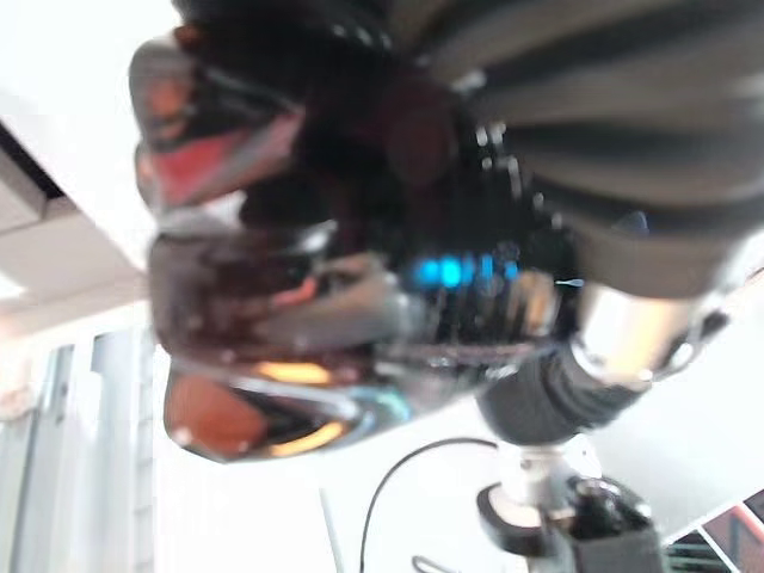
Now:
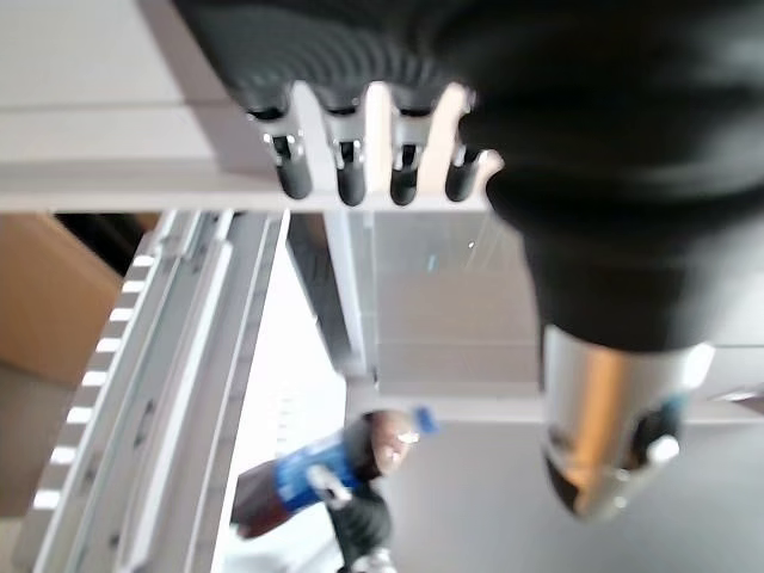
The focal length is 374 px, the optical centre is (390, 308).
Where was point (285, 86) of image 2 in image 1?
moved
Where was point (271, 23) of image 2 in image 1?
moved
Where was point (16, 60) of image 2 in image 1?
out of view
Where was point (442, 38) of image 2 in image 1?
on the gripper
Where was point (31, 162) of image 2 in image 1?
out of view
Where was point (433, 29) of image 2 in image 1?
on the gripper
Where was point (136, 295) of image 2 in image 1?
out of view
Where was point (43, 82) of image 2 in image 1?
out of view
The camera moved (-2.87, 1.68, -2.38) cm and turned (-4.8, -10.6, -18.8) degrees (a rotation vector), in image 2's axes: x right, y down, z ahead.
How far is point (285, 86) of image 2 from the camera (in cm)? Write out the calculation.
In image 1: it moved, so can't triangulate
Depth by eye ~ 8.6 cm
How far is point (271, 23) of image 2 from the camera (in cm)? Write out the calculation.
In image 1: it moved, so can't triangulate
Depth by eye ~ 6.6 cm
